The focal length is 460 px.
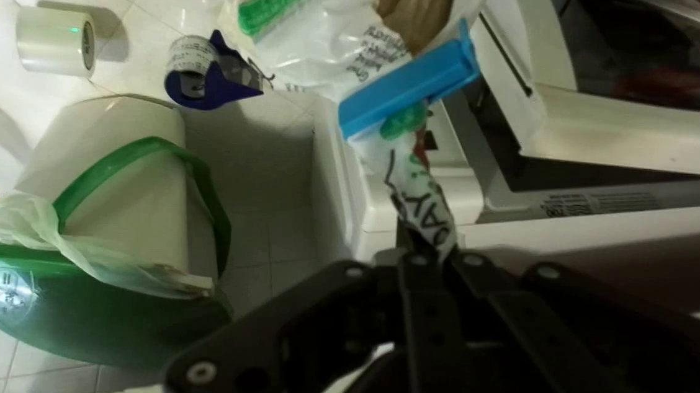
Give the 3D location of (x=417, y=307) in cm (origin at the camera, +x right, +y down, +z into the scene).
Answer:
(1.5, 2.4, 9.9)

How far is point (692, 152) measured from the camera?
0.300 m

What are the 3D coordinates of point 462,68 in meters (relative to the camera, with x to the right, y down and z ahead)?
(0.031, -0.036, 0.128)

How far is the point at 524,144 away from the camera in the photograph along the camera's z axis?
0.897 feet

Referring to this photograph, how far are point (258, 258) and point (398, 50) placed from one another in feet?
1.797

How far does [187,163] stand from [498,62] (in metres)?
0.329

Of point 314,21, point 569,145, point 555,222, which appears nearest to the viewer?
point 314,21

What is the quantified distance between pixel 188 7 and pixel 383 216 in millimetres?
293

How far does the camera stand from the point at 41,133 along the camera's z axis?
515mm

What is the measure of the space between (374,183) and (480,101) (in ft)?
0.441

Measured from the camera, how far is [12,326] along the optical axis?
40.8 cm

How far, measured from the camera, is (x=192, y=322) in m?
0.415

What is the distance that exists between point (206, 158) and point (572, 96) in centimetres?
44.8

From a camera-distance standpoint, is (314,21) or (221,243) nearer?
(314,21)

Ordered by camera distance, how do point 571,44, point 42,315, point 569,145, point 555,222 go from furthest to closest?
point 571,44
point 42,315
point 555,222
point 569,145

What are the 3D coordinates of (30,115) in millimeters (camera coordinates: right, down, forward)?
(-354, -90, 493)

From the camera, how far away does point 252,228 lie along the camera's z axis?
2.197 feet

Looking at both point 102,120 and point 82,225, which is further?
point 102,120

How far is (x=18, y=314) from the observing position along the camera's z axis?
1.268 feet

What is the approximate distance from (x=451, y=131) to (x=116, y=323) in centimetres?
33.2

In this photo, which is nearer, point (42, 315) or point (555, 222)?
point (555, 222)

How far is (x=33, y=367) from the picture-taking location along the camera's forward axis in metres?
0.532

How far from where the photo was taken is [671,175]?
38.1 cm
